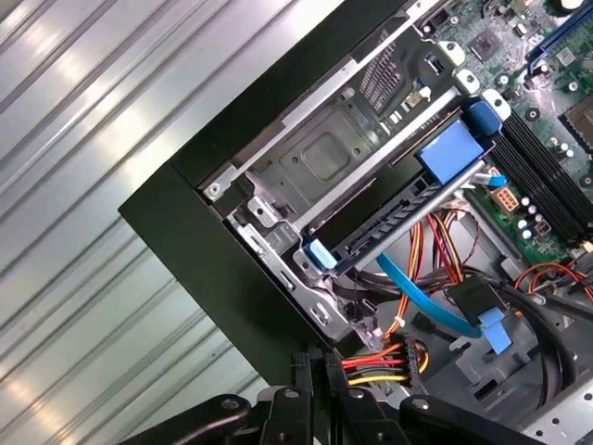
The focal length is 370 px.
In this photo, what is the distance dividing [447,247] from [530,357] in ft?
0.507

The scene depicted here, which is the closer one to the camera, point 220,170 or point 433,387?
point 220,170

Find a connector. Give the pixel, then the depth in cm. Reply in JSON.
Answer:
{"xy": [412, 356], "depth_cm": 17.4}

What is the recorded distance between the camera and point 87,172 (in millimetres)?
353

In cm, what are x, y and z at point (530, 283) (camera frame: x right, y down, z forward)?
(19.8, 4.7, 30.8)

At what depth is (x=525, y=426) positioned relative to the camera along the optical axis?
0.185 metres

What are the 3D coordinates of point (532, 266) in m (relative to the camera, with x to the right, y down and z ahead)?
(0.210, 0.035, 0.324)

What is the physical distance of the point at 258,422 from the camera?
0.103m

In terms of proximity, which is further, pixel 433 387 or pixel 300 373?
pixel 433 387

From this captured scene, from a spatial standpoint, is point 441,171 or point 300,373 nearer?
point 300,373

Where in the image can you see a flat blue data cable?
(417, 297)

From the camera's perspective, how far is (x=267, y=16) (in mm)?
337

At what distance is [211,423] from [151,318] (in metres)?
0.296

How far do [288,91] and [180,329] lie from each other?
0.274m

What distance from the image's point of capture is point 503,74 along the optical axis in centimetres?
31.2

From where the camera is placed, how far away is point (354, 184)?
0.635ft

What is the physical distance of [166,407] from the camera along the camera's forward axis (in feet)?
1.189

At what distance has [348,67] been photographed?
172 millimetres

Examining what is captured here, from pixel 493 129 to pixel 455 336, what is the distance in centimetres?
22.3
